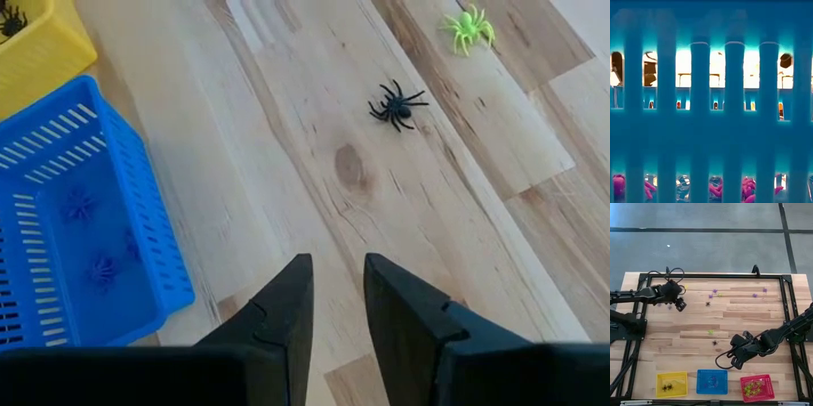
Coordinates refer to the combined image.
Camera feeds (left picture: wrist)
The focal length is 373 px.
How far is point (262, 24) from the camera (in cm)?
26.3
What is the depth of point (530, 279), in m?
0.195
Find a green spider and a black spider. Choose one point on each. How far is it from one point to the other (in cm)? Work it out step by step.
Green spider: at (468, 27), depth: about 22.8 cm
Black spider: at (396, 106), depth: about 22.8 cm
Difference across the image: about 6.6 cm
Depth difference = 22.8 - 22.8 = 0.0 cm
Total distance = sqrt(difference across the image^2 + depth difference^2) = sqrt(6.6^2 + 0.0^2) = 6.6 cm
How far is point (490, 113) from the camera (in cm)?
21.7
